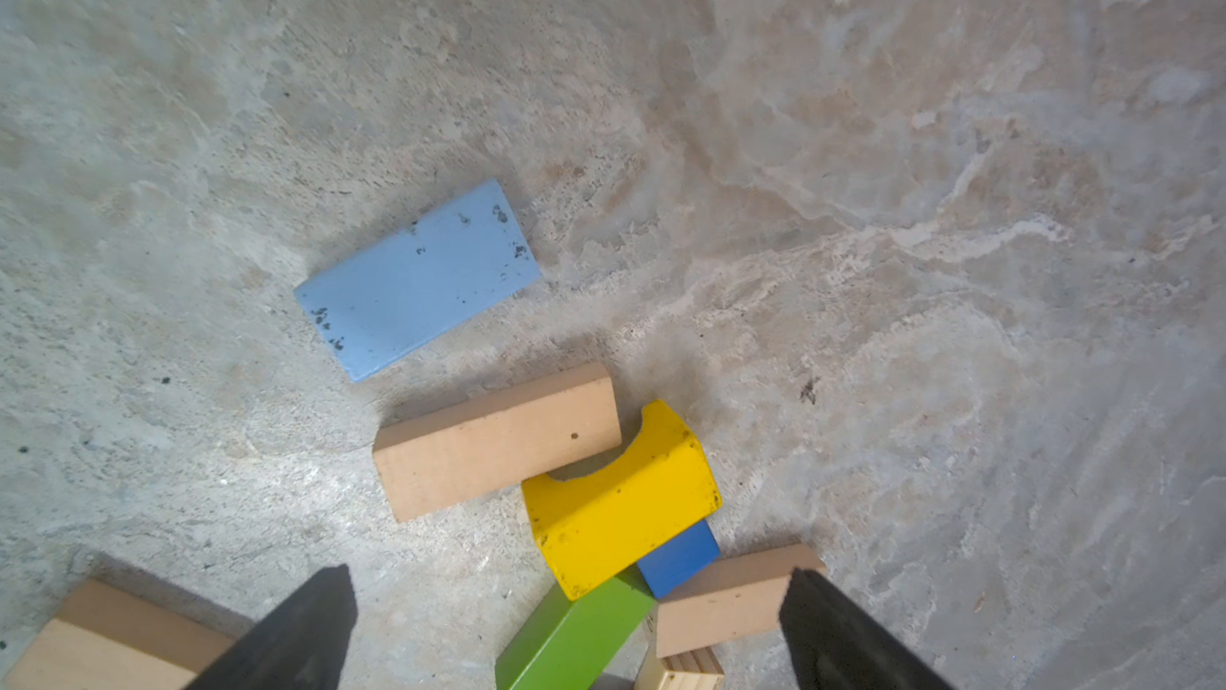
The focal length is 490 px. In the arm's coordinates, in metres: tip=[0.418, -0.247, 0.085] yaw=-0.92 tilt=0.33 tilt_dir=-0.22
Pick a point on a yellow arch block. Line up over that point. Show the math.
Yellow arch block: pixel (602, 517)
Where the gripper would land: (513, 435)
Gap right in the image ≈ 0.025 m
Gap up in the image ≈ -0.022 m
Image right, in the arm's axes = (cos(yaw), sin(yaw)) = (cos(-0.92), sin(-0.92)) = (0.606, -0.796)
Image up, in the arm's axes = (-sin(yaw), cos(yaw)) = (0.796, 0.606)
Move = gap right × image right + gap up × image up = 0.025 × (0.606, -0.796) + (-0.022) × (0.796, 0.606) = (-0.002, -0.033) m
New position = tip + move = (0.418, -0.247) + (-0.002, -0.033) = (0.416, -0.280) m
Length of the move = √((-0.002)² + (-0.033)²) = 0.033 m
Already lined up (within 0.02 m)? 0.033 ≥ 0.02, so no
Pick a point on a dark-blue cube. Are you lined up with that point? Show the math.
Dark-blue cube: pixel (670, 566)
Where the gripper would land: (513, 435)
Gap right in the image ≈ 0.056 m
Gap up in the image ≈ -0.057 m
Image right, in the arm's axes = (cos(yaw), sin(yaw)) = (cos(-0.92), sin(-0.92)) = (0.606, -0.796)
Image up, in the arm's axes = (-sin(yaw), cos(yaw)) = (0.796, 0.606)
Move = gap right × image right + gap up × image up = 0.056 × (0.606, -0.796) + (-0.057) × (0.796, 0.606) = (-0.011, -0.079) m
New position = tip + move = (0.418, -0.247) + (-0.011, -0.079) = (0.407, -0.326) m
Length of the move = √((-0.011)² + (-0.079)²) = 0.080 m
Lined up (within 0.02 m)? 0.080 ≥ 0.02, so no
